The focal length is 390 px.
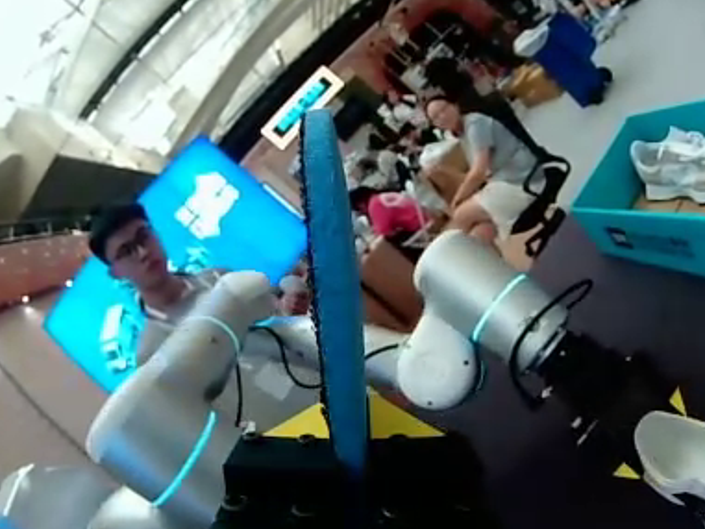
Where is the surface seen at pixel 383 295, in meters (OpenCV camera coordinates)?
(0.258, 0.251, 3.192)

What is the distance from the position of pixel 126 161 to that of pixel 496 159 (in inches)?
215.45

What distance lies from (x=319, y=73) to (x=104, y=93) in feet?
12.478

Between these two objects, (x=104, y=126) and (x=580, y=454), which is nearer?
(x=580, y=454)

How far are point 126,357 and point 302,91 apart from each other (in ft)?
20.947

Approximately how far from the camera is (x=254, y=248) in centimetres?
147.0

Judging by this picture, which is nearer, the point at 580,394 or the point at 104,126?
the point at 580,394

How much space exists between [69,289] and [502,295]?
1479 mm

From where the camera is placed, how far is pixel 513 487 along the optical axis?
52.3 centimetres

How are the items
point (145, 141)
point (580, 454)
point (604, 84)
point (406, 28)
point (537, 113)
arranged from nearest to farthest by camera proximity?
point (580, 454) < point (604, 84) < point (537, 113) < point (145, 141) < point (406, 28)

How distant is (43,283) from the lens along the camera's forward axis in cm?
287.6

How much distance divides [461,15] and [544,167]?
5460mm

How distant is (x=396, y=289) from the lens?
3220 millimetres

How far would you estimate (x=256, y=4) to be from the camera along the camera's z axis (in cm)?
516.1

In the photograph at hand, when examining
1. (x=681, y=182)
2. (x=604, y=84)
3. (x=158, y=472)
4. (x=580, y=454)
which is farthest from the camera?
(x=604, y=84)

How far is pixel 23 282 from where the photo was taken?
104.44 inches

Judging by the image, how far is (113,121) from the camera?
4897 mm

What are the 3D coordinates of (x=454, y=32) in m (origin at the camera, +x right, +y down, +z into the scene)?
(1.759, -4.005, 5.720)

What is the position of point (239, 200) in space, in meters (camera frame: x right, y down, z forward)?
(-0.441, -0.247, 1.464)

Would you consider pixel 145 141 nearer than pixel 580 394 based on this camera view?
No

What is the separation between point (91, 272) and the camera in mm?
1240

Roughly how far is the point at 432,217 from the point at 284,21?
172.17 inches

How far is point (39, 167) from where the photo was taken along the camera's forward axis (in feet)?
12.099
